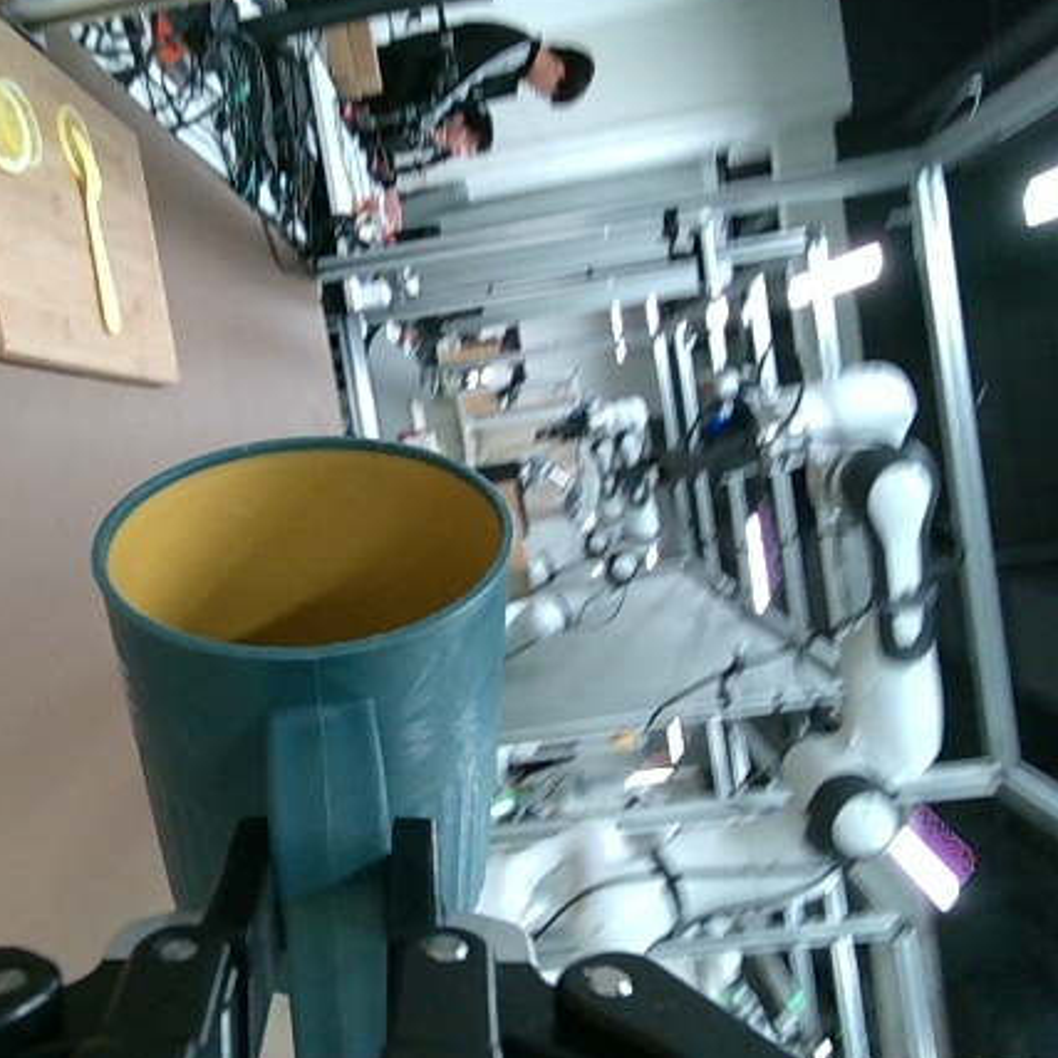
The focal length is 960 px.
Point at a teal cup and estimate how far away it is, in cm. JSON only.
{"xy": [306, 590], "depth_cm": 21.0}
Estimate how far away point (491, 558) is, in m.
0.183
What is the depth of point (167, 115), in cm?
104.2
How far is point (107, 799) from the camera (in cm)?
66.7
